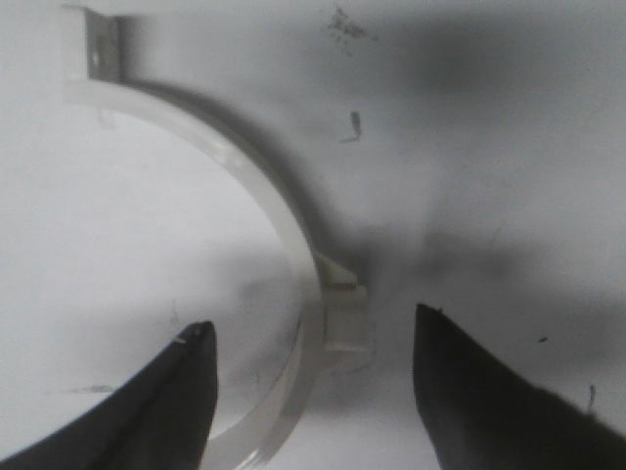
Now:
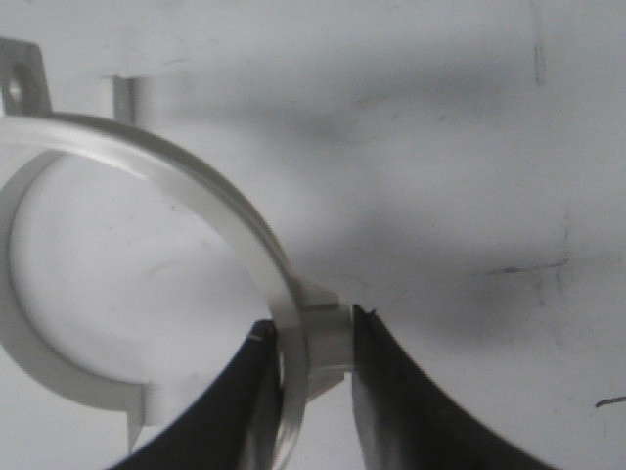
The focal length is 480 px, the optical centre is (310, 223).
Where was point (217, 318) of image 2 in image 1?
out of view
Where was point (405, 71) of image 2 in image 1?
out of view
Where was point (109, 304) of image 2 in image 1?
out of view
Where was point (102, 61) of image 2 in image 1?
out of view
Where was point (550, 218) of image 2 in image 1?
[154, 320]
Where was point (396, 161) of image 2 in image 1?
out of view
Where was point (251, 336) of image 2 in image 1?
on the gripper
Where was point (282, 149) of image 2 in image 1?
out of view
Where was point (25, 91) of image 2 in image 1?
moved
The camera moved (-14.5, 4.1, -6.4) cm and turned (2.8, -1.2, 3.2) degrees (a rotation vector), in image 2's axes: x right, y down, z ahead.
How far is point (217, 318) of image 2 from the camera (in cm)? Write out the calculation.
Match in image 1: out of view, so can't triangulate
Depth by eye ~ 21.2 cm
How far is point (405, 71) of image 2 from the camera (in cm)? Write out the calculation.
Match in image 1: out of view, so can't triangulate
Depth by eye ~ 19.7 cm
